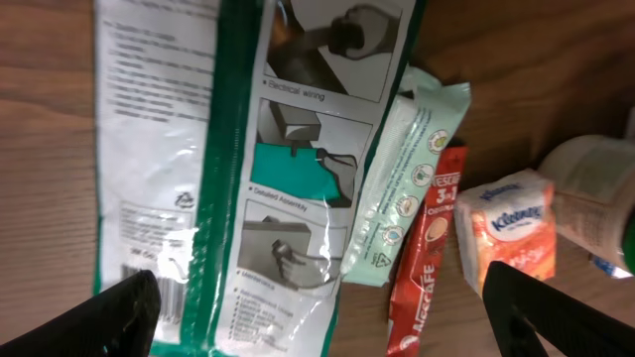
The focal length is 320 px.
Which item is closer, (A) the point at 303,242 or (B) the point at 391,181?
(A) the point at 303,242

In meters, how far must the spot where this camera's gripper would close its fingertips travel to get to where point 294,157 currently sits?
0.061

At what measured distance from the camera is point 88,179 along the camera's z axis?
161mm

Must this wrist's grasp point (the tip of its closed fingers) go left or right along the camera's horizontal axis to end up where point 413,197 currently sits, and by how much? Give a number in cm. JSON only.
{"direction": "right", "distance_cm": 5.3}

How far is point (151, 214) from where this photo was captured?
155mm

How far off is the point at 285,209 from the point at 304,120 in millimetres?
41

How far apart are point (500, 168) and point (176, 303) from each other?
20.8 cm

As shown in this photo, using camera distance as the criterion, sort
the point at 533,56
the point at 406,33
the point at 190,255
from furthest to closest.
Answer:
the point at 533,56
the point at 190,255
the point at 406,33

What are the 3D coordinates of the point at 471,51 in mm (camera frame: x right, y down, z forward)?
(86, -69, 176)

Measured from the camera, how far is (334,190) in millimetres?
139

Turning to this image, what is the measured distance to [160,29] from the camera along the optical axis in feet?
0.433

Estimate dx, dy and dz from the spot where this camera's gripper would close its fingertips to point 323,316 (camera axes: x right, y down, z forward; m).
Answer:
(0.005, 0.036, 0.068)

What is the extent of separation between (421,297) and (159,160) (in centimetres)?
17.2

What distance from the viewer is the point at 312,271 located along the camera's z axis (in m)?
0.151

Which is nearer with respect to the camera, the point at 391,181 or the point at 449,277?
the point at 391,181

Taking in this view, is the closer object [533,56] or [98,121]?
[98,121]

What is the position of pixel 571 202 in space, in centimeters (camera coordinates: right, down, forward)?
(14.5, 1.5, 18.0)

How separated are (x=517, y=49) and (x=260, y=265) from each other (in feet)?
0.602

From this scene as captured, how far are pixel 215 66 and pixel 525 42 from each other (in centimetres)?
16.9

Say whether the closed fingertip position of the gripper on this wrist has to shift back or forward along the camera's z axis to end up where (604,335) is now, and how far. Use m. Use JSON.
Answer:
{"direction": "back", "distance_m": 0.037}

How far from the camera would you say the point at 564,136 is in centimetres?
20.6

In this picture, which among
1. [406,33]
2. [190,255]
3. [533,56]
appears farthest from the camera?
[533,56]

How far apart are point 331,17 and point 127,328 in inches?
4.75

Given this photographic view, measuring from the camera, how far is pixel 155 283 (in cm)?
9.5

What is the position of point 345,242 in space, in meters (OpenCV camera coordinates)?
(0.014, 0.030, 0.148)

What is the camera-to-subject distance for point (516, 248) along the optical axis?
18.7cm

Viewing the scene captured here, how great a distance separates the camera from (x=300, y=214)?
0.144 m
